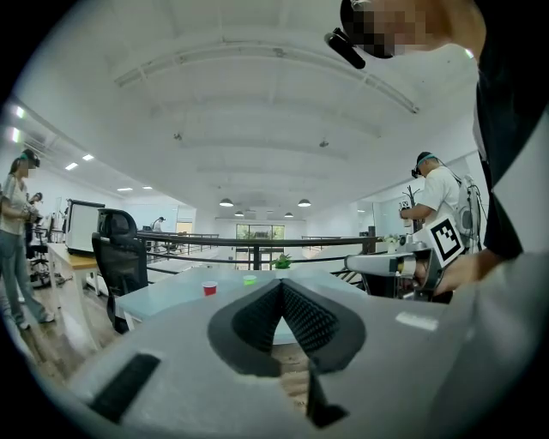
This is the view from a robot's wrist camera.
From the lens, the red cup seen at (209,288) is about 0.518 m away.
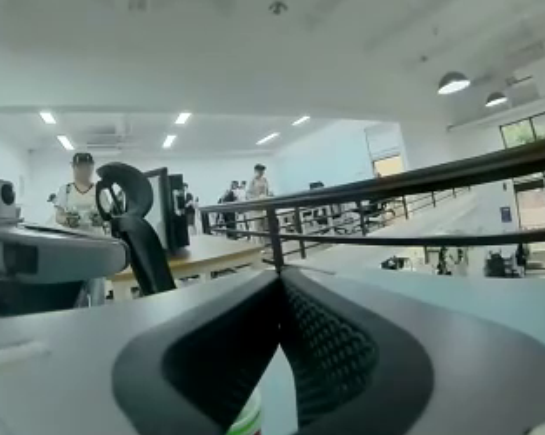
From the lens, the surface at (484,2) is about 2.493 m away.
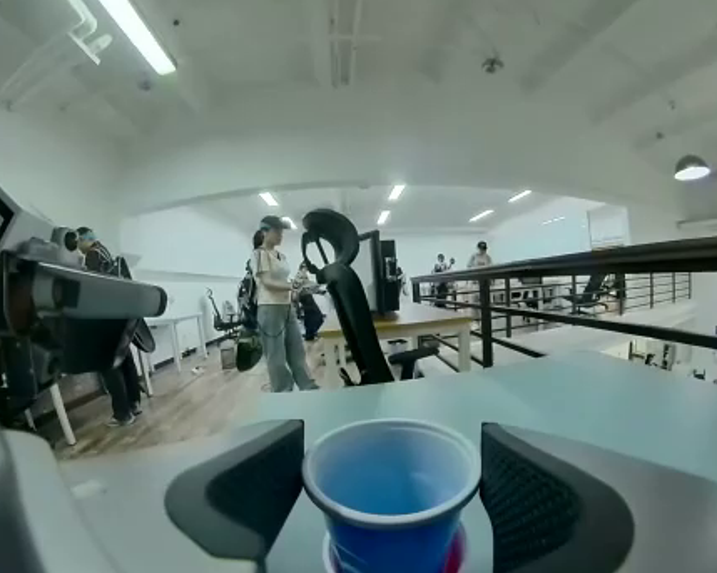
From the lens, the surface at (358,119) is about 2.753 m away.
